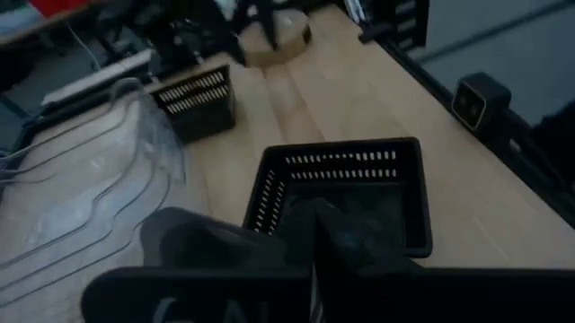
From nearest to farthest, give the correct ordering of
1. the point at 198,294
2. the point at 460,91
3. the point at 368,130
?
the point at 198,294, the point at 460,91, the point at 368,130

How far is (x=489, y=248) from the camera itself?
0.270 meters

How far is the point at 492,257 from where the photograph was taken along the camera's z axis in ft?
0.871

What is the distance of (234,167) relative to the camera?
43.3 cm

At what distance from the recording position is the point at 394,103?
42.6 cm

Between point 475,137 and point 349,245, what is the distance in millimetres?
357

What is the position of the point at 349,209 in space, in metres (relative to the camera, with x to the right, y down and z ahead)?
(0.067, 0.050, 0.324)

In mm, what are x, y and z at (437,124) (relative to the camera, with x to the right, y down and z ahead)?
(194, -52, 380)

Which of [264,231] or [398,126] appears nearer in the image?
[264,231]

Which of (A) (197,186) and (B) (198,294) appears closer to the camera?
(B) (198,294)

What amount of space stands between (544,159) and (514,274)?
0.343 meters

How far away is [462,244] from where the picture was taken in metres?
0.280

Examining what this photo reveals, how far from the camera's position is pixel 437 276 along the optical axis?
35mm

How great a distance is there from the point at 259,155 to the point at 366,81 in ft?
0.705

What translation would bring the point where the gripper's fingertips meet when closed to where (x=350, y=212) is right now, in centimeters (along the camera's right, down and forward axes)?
(5.8, 3.4, 21.3)

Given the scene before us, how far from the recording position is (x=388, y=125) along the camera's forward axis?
15.87 inches

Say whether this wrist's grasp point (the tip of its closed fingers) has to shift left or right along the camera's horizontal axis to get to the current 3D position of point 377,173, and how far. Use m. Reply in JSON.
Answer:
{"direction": "right", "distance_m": 0.086}

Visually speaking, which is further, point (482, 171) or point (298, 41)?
point (298, 41)

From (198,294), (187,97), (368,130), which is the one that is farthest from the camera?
(187,97)

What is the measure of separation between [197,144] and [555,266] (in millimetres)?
473

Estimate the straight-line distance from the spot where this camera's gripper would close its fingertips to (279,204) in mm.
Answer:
224

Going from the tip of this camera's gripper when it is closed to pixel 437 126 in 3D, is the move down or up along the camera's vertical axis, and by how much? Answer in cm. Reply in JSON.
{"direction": "up", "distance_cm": 6.8}

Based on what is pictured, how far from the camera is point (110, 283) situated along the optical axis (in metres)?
0.034

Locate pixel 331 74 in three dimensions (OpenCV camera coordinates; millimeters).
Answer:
(74, -160, 516)

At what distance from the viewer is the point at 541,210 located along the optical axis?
0.280 metres

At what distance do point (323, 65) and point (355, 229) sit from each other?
508 millimetres
